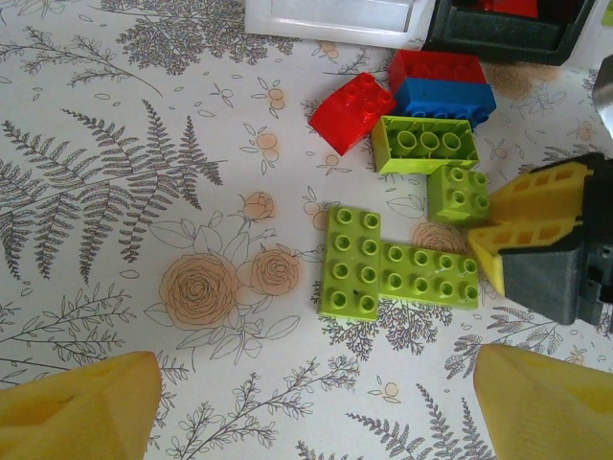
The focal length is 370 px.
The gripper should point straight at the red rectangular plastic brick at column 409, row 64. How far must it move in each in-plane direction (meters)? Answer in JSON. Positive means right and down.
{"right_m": 0.065, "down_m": -0.063}
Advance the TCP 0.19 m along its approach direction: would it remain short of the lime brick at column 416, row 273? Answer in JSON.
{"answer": false}
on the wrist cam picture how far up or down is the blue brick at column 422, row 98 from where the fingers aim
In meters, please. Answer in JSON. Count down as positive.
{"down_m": -0.045}
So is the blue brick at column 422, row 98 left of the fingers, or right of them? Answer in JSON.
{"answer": "right"}
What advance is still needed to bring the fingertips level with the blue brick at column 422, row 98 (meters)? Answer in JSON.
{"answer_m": 0.177}
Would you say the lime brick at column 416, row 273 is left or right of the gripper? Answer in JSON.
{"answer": "right"}
